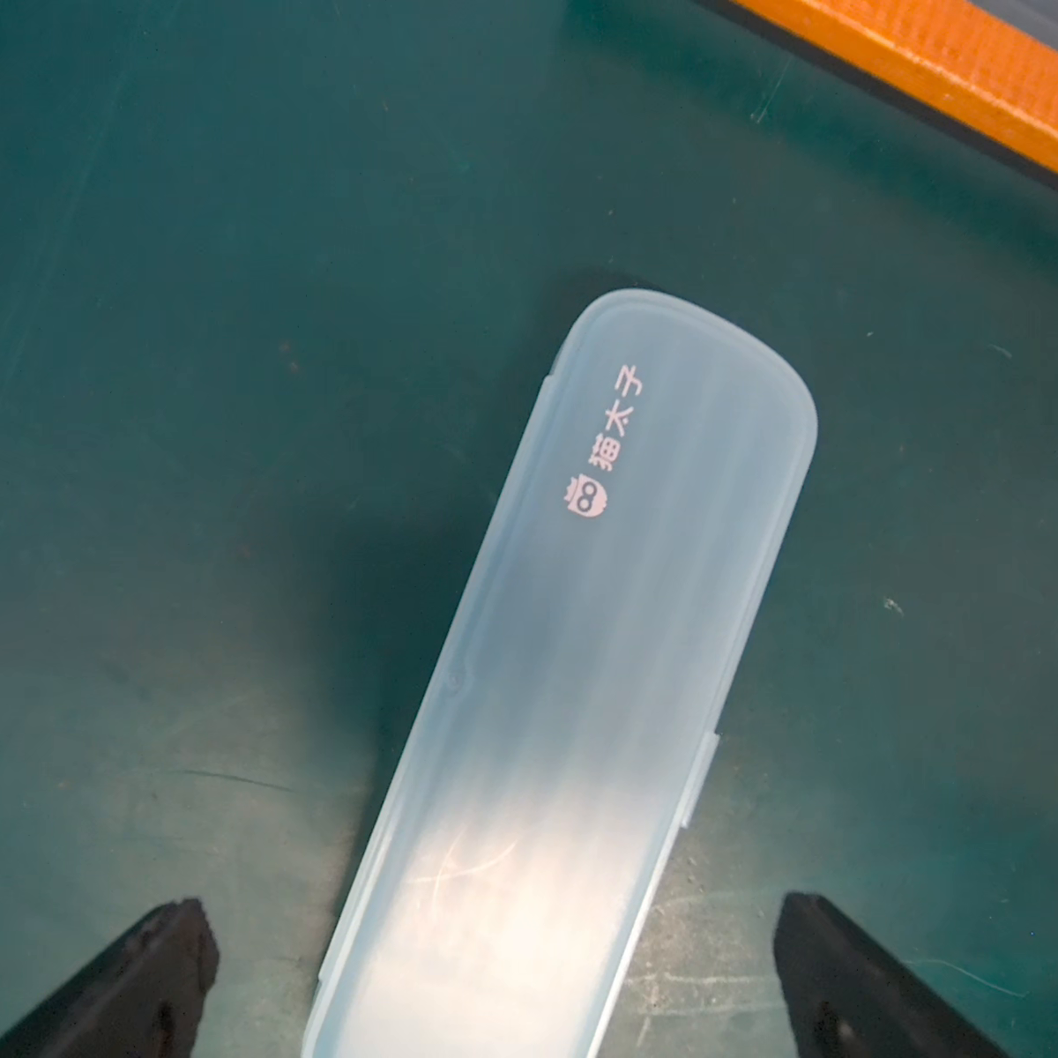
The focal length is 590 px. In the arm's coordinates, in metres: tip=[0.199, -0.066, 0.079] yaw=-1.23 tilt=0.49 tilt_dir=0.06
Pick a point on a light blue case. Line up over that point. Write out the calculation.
Light blue case: pixel (560, 747)
Going straight down, the gripper lands at: (459, 767)
Offset right in the picture ≈ 0.028 m
Offset up in the picture ≈ 0.004 m
Picture right, in the arm's axes = (cos(yaw), sin(yaw)) = (cos(-1.23), sin(-1.23)) = (0.334, -0.942)
Picture up, in the arm's axes = (-sin(yaw), cos(yaw)) = (0.942, 0.334)
Move = offset right · picture right + offset up · picture up = 0.028 · (0.334, -0.942) + 0.004 · (0.942, 0.334) = (0.013, -0.025) m
Target = tip + move = (0.199, -0.066) + (0.013, -0.025) = (0.212, -0.091) m
Distance to move = √(0.013² + (-0.025)²) = 0.028 m
Lined up before the move (within 0.02 m)? 0.028 ≥ 0.02, so no
